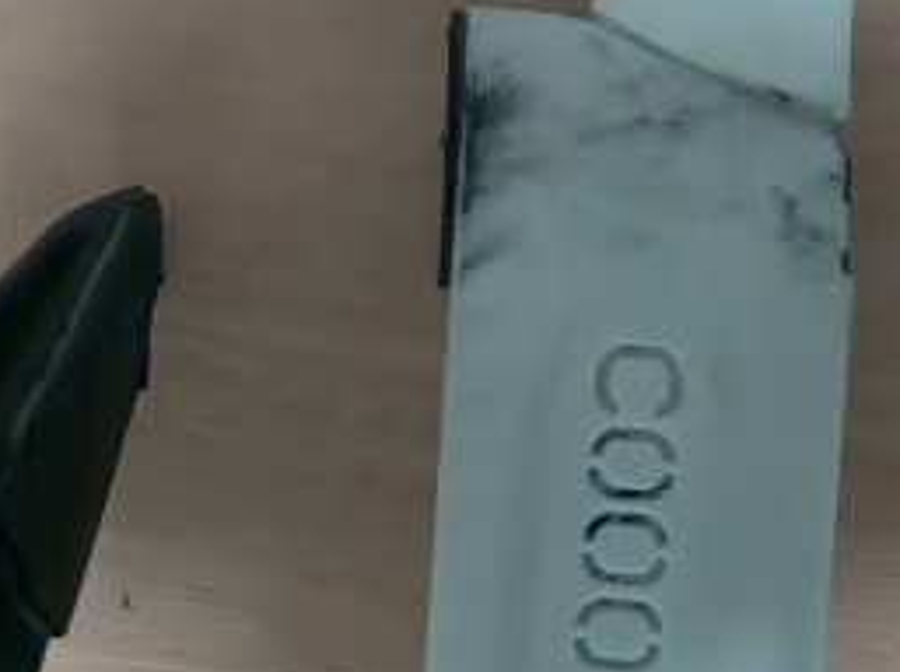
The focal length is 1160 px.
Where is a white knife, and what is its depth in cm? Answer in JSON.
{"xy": [677, 502], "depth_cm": 12.1}
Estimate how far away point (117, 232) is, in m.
0.12
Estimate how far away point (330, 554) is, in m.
0.14
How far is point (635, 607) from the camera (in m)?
0.12
